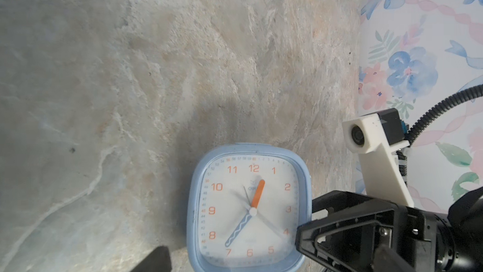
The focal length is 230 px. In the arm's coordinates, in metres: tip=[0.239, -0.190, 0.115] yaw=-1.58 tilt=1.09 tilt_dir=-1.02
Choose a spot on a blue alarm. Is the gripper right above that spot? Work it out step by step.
Blue alarm: pixel (249, 192)
Spot straight below the gripper: (137, 209)
Error right in the picture ≈ 0.054 m
Error up in the picture ≈ 0.005 m
Picture right, in the arm's axes = (cos(yaw), sin(yaw)) = (cos(-1.58), sin(-1.58)) = (-0.009, -1.000)
Picture up, in the arm's axes = (-sin(yaw), cos(yaw)) = (1.000, -0.009)
Move = error right × picture right + error up × picture up = 0.054 × (-0.009, -1.000) + 0.005 × (1.000, -0.009) = (0.005, -0.054) m
Target = tip + move = (0.239, -0.190) + (0.005, -0.054) = (0.244, -0.244) m
Length of the move = √(0.005² + (-0.054)²) = 0.054 m
Lined up (within 0.02 m)? 0.054 ≥ 0.02, so no
